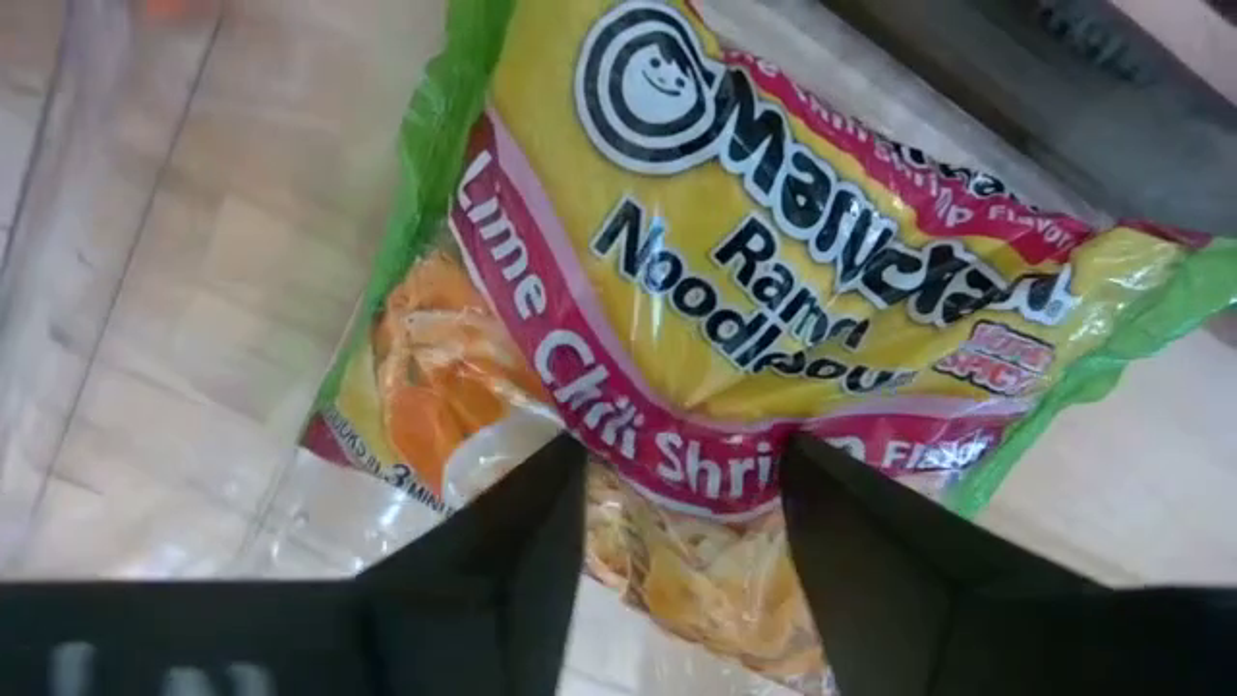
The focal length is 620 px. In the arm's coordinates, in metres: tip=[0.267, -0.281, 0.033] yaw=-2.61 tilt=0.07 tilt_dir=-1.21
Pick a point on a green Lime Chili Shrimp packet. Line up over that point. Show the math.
Green Lime Chili Shrimp packet: pixel (774, 254)
Where the gripper would land: (688, 456)
Gap right in the image ≈ 0.010 m
Gap up in the image ≈ 0.037 m
Image right, in the arm's axes = (cos(yaw), sin(yaw)) = (cos(-2.61), sin(-2.61)) = (-0.862, -0.507)
Image up, in the arm's axes = (-sin(yaw), cos(yaw)) = (0.507, -0.862)
Move = gap right × image right + gap up × image up = 0.010 × (-0.862, -0.507) + 0.037 × (0.507, -0.862) = (0.010, -0.037) m
Goal = tip + move = (0.267, -0.281) + (0.010, -0.037) = (0.277, -0.318) m
Length of the move = √(0.010² + (-0.037)²) = 0.038 m
Lined up before the move (within 0.02 m)? 0.038 ≥ 0.02, so no
